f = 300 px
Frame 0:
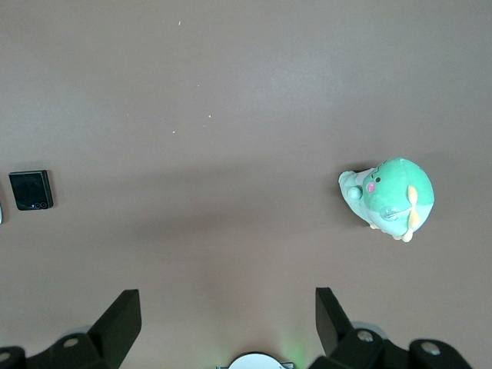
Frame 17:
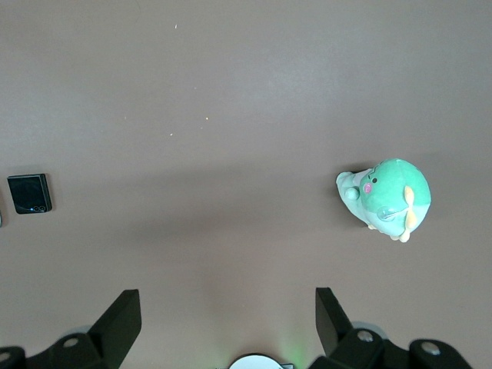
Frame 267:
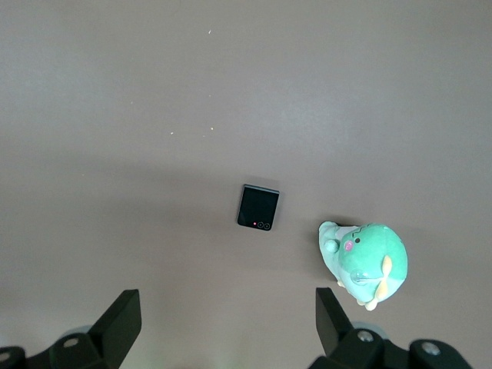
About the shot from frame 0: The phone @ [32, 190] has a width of 7.6 cm.
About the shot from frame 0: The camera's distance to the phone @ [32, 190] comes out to 62.3 cm.
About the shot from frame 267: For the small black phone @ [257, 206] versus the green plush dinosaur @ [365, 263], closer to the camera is the green plush dinosaur.
